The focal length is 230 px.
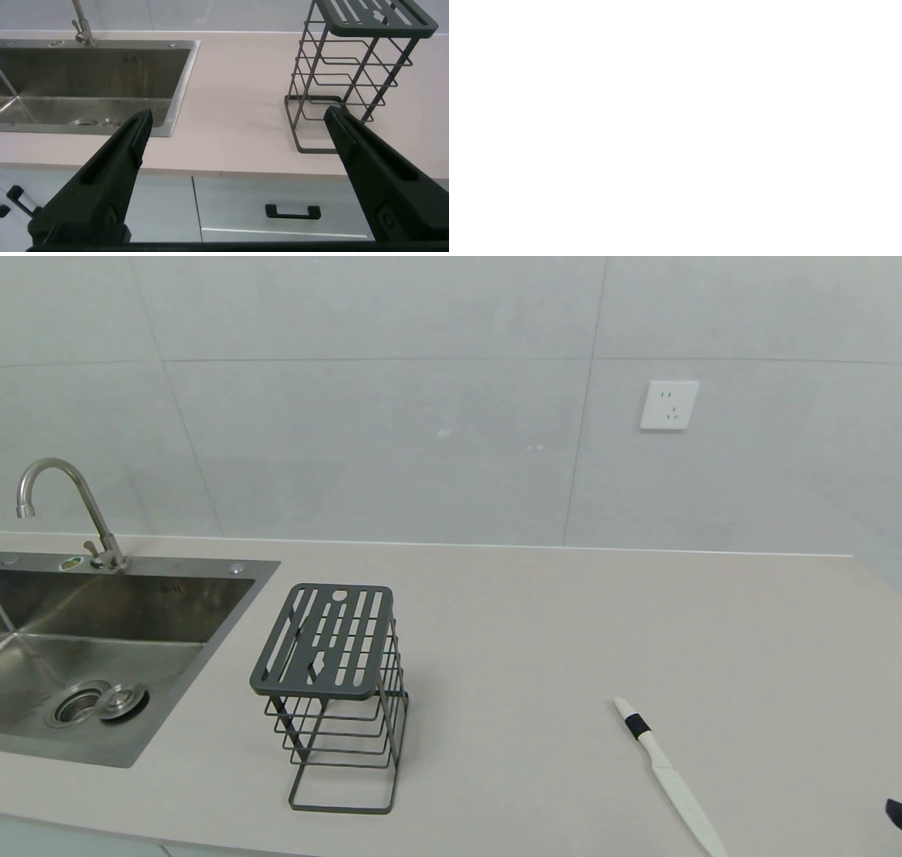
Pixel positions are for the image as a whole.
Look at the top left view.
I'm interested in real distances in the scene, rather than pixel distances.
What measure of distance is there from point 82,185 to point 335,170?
0.35 metres

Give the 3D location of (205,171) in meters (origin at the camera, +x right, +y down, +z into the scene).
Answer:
(-0.028, 0.065, 0.355)

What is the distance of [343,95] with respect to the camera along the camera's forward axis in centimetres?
48.9

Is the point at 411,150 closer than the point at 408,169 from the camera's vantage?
No

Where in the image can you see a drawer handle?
[293,216]

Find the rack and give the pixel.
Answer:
(358, 84)

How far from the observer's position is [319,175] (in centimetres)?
34.8

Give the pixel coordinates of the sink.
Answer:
[184,84]

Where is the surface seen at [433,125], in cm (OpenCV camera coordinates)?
(37.7, -0.7, 41.0)

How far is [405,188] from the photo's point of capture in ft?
0.25

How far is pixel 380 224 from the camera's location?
0.280 feet

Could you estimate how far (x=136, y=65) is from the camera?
65.0 centimetres

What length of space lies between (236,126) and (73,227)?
14.16 inches

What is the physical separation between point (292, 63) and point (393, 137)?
0.28m

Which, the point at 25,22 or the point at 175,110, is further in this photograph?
the point at 25,22

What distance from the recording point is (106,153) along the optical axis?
0.09 metres

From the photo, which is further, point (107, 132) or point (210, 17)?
point (210, 17)

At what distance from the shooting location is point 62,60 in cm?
65.5

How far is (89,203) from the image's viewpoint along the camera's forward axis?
2.81 inches

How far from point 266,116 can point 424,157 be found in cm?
25.9
